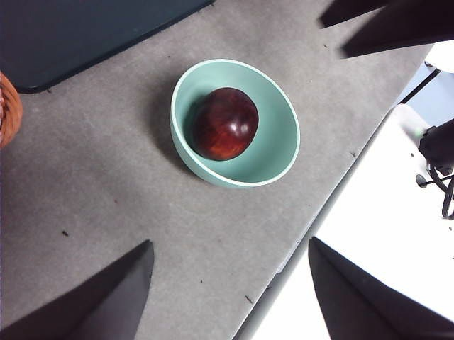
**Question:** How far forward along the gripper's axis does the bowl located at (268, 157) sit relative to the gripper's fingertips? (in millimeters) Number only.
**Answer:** 184

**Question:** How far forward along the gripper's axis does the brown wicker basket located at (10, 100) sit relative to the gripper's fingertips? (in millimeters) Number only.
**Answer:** 97

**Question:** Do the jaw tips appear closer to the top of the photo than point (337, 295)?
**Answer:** yes

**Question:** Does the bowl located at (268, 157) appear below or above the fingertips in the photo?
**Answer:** above

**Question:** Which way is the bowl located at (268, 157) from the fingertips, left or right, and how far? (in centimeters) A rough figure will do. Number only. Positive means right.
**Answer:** +3

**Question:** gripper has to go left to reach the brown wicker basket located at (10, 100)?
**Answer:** yes

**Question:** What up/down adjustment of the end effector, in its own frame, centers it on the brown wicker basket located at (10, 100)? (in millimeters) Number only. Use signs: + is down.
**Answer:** -41

